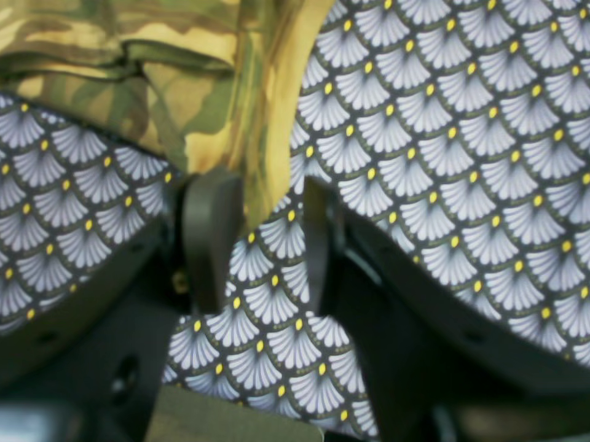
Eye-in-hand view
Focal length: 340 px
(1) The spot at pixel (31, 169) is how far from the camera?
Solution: About 7.4 inches.
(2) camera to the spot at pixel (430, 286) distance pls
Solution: About 2.8 inches.
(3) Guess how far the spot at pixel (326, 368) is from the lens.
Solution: About 7.9 inches.
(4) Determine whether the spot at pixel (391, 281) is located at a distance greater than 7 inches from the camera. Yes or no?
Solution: No.
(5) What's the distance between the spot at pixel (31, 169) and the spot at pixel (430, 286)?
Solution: About 8.8 inches.
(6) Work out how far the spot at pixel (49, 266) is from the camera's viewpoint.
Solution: About 7.4 inches.
